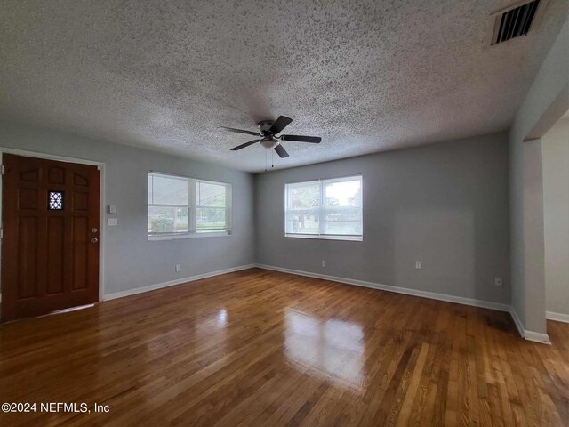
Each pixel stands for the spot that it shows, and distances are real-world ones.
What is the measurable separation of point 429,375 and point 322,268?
10.3ft

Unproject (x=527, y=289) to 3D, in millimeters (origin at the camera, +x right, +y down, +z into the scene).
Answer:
(2571, 804, 2479)

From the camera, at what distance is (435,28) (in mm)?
1513

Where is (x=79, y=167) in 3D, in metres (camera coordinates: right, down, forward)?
(-3.06, -0.68, 3.51)

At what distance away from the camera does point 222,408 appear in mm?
1590

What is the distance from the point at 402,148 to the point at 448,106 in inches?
59.4

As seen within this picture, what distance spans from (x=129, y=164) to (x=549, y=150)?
6.13 metres

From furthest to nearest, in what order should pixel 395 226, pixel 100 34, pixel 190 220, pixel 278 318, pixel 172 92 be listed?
pixel 190 220 → pixel 395 226 → pixel 278 318 → pixel 172 92 → pixel 100 34

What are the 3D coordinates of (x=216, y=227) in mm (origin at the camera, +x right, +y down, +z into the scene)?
(-1591, 322, 5484)

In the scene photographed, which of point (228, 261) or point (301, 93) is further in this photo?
point (228, 261)

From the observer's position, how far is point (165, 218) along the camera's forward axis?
180 inches

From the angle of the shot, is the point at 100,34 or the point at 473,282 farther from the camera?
the point at 473,282

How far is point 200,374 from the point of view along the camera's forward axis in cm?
193

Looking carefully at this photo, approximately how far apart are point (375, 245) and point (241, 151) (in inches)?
118

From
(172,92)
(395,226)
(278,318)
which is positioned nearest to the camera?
(172,92)

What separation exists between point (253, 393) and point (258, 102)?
8.45ft

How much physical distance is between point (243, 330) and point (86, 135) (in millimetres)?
3619

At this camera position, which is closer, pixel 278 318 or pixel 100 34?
pixel 100 34

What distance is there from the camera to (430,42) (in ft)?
5.34

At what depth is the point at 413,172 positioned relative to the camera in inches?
157

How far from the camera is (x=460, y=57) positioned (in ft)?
5.83

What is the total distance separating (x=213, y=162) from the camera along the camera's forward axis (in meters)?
5.12

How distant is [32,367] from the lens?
2021 mm
